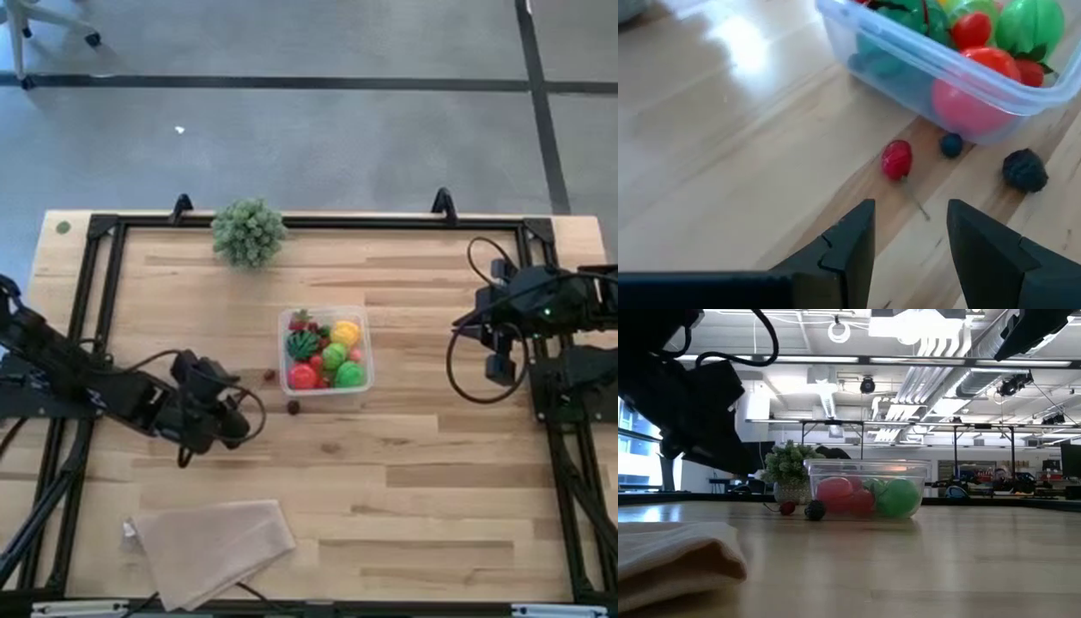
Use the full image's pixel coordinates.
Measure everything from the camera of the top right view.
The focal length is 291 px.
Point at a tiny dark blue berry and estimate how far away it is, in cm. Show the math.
Position in the image: (950, 144)
Edges: (942, 154), (959, 136)
Size in the image = √((959 - 942)² + (154 - 136)²) = 25 px
True size ≈ 1.6 cm
Depth = focal length · true size / size in the image = 291 · 1.6 / 25 = 18.6 cm
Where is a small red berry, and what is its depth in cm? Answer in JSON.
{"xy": [895, 161], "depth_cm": 16.7}
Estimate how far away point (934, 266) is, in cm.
15.1
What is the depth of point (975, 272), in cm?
8.2
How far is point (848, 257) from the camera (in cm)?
6.3
